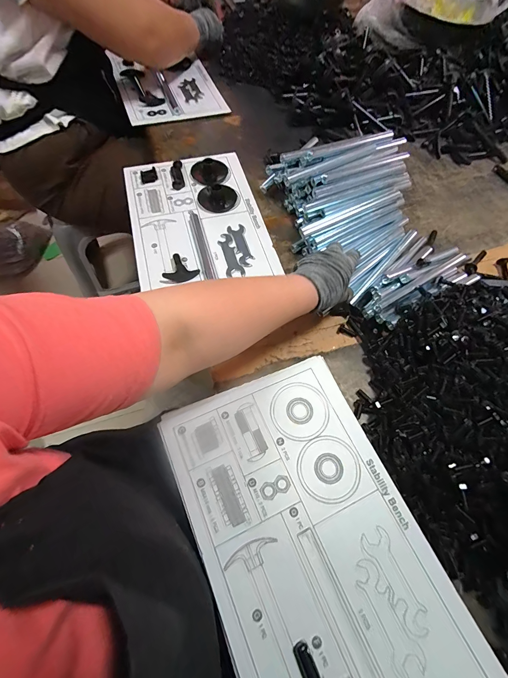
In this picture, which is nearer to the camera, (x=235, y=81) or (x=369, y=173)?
(x=369, y=173)

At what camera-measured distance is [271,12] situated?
0.785 metres

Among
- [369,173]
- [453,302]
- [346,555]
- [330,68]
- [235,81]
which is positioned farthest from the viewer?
[235,81]

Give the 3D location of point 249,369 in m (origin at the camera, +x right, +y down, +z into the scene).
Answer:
(-0.007, 0.043, 0.433)

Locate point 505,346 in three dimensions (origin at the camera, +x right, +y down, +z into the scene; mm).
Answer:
(288, 8, 358)

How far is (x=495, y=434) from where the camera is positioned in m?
0.346

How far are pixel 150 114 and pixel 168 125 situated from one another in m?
0.054

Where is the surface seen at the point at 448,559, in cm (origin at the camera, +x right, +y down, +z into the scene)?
(21.3, 24.1, 34.1)

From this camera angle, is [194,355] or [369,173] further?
[369,173]

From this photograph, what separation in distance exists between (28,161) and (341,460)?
0.901 metres

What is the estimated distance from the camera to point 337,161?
20.43 inches

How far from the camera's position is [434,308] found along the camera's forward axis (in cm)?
41.3

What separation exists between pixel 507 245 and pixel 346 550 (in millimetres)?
585

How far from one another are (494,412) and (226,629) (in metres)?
0.358

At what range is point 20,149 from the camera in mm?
693

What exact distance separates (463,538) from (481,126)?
830 millimetres

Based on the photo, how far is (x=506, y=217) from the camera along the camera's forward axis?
0.606 meters

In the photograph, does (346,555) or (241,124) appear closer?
(346,555)

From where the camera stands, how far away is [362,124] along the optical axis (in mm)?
725

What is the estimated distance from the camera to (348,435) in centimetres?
38.7

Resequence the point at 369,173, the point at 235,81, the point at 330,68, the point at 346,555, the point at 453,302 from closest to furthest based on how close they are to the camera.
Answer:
the point at 346,555
the point at 453,302
the point at 369,173
the point at 330,68
the point at 235,81

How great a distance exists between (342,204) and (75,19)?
60.9 centimetres

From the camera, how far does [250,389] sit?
1.329 ft
